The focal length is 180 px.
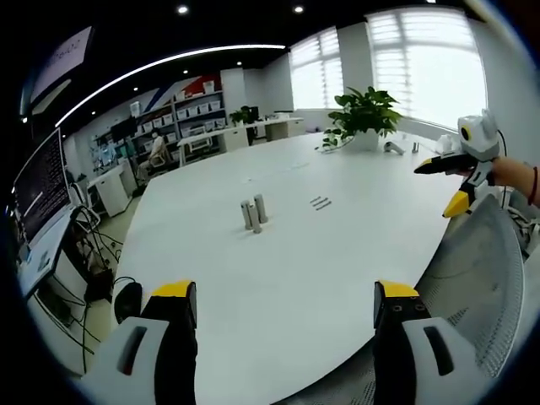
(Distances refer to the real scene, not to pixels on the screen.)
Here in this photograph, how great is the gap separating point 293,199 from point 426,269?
1.212 ft

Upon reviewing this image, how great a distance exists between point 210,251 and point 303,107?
14.089 feet

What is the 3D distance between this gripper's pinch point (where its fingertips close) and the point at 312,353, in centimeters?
13.4

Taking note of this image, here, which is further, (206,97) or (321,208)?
(206,97)

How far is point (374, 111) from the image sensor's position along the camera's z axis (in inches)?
28.20

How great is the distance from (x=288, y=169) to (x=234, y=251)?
45.0cm

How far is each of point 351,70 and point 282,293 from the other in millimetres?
3291

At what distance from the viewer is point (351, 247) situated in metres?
0.310

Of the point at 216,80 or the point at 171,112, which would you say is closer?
the point at 171,112

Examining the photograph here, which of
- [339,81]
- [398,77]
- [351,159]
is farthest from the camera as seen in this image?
[339,81]

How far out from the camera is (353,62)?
204.5 cm

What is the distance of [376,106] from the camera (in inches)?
27.58

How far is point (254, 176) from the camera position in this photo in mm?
666

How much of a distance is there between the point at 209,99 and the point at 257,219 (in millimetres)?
5286

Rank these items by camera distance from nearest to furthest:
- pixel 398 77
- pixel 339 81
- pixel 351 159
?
pixel 351 159, pixel 398 77, pixel 339 81

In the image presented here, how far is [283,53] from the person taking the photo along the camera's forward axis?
3458mm

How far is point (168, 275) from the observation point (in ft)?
0.924

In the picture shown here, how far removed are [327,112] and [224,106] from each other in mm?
3106

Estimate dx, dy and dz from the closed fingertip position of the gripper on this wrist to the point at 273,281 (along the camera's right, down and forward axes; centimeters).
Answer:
(-1.7, 6.2, 15.2)

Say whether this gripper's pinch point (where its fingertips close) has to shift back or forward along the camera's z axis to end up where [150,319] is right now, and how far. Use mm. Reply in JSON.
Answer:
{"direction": "back", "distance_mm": 63}

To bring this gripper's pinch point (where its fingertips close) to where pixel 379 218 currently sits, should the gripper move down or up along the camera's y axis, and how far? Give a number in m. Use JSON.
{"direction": "up", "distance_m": 0.029}

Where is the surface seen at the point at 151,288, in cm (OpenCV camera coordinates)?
(-25.3, 16.1, 24.9)

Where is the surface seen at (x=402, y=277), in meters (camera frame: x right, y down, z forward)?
(0.200, 0.118, 0.230)

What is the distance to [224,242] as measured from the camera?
359mm

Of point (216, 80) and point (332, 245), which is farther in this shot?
point (216, 80)

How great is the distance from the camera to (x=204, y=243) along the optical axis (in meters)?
0.361

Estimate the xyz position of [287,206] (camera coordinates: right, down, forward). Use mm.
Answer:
(13, 1, 458)
